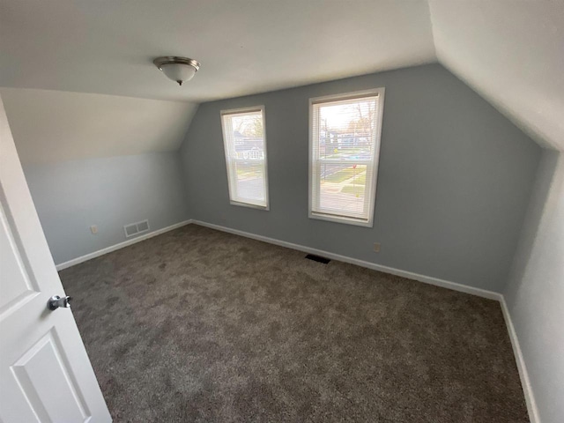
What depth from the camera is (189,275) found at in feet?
9.33

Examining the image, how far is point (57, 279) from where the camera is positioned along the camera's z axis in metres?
1.08

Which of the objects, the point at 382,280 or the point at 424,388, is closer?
the point at 424,388

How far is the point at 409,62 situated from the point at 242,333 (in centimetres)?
270

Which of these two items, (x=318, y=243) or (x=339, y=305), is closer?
(x=339, y=305)

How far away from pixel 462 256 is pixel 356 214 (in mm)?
1099

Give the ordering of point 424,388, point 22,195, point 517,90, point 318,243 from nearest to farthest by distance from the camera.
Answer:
point 22,195
point 517,90
point 424,388
point 318,243

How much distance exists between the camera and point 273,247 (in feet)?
11.6

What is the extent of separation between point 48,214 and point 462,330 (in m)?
4.66

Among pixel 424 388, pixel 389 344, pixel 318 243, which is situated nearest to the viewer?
pixel 424 388

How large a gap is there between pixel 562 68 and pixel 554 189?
132cm

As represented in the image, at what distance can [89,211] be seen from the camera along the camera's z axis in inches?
131

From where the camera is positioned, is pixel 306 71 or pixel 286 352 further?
pixel 306 71

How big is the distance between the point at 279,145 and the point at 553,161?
8.13 feet

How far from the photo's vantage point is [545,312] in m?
1.38

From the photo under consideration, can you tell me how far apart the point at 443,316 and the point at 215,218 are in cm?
355

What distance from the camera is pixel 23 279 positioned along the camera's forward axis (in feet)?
3.07

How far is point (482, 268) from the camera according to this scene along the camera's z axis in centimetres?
225

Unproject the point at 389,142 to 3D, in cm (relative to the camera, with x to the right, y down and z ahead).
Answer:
(110, -71, 240)

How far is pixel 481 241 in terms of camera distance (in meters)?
2.20

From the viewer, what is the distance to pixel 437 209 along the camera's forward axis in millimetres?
2326

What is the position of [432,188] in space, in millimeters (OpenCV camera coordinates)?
(1474, -229, 2301)

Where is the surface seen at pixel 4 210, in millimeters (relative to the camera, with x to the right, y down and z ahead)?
(-1039, -5, 879)
